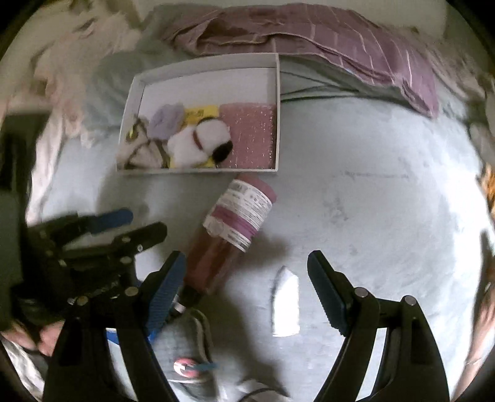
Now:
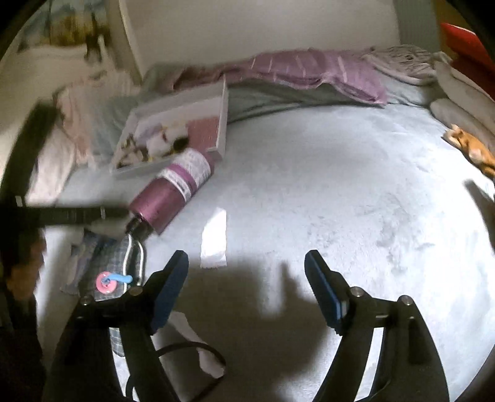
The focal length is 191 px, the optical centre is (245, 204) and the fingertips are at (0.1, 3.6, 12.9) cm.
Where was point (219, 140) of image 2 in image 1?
[277, 158]
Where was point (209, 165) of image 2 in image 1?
[271, 204]
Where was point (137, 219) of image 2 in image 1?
[192, 288]
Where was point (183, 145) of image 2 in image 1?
[225, 153]
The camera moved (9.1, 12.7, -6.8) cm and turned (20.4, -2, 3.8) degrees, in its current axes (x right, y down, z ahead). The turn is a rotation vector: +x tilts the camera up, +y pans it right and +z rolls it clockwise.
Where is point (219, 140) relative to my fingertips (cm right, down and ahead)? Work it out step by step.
In image 1: (277, 158)
Lens distortion: small
Corrected for the turn = (277, 158) rotated by (-20.4, 2, -3.8) degrees = (282, 225)
Parallax in y = 225 - 140 = 85 px
Pixels from centre = 225 - 204 = 21 px
Depth = (focal length * move down - pixels from centre * move ahead) / parallax = (191 * 12.7 - 21 * (-6.8)) / 85 = (2425.7 - (-142.8)) / 85 = 2568.5 / 85 = 30.2 cm
Right of the camera ~ -4.3 cm
Down from the camera ~ -10.5 cm
From the fingertips = (right, down, depth) - fingertips = (-4.3, -10.5, 30.2) - (0.1, 3.6, 12.9) = (-4.4, -14.1, 17.3) cm
Would the fingertips close on that exact spot? no
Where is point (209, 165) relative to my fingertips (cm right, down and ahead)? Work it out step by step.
In image 1: (271, 204)
Lens distortion: small
Corrected for the turn = (271, 204) rotated by (-20.4, 2, -3.8) degrees = (282, 273)
Parallax in y = 273 - 165 = 108 px
Pixels from centre = 273 - 204 = 69 px
Depth = (focal length * move down - pixels from centre * move ahead) / parallax = (191 * 12.7 - 69 * (-6.8)) / 108 = (2425.7 - (-469.2)) / 108 = 2894.9 / 108 = 26.8 cm
Right of the camera ~ -5.3 cm
Down from the camera ~ -5.6 cm
From the fingertips = (right, down, depth) - fingertips = (-5.3, -5.6, 26.8) - (0.1, 3.6, 12.9) = (-5.4, -9.2, 13.9) cm
Would the fingertips close on that exact spot? no
